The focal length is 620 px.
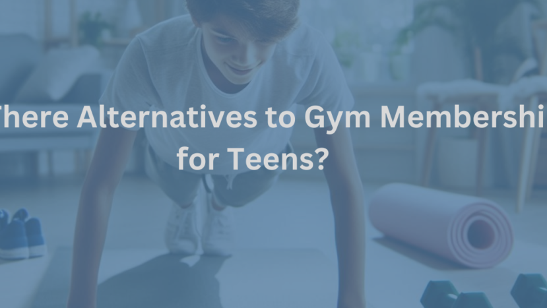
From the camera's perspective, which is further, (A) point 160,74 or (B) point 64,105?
(B) point 64,105

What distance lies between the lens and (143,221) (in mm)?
2444

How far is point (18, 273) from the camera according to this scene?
165 centimetres

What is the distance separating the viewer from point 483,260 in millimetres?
1774

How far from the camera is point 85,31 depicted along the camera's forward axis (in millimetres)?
4124

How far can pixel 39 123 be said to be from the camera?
323cm

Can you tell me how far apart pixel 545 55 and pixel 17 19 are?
318 centimetres

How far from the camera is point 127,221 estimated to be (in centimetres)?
245

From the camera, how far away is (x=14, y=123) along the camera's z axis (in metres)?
3.11

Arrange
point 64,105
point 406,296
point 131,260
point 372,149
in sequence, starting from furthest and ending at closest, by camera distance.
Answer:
point 372,149
point 64,105
point 131,260
point 406,296

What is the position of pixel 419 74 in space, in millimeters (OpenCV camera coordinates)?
(951, -517, 4099)

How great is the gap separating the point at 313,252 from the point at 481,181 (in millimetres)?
1568

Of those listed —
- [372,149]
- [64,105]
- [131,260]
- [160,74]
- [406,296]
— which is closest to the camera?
[160,74]

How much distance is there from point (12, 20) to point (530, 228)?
3.35 meters

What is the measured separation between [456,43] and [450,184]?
2.83 ft

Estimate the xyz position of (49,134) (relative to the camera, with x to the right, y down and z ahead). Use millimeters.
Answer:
(-1203, -106, 3310)

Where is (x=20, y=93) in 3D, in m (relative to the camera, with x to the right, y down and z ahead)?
(-1.46, -0.35, 3.53)

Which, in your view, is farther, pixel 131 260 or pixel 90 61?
pixel 90 61

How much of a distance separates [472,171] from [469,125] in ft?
1.19

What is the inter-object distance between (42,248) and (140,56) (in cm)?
90

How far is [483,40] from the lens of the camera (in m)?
3.65

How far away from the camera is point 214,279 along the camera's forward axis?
160 cm

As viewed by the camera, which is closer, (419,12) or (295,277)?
(295,277)
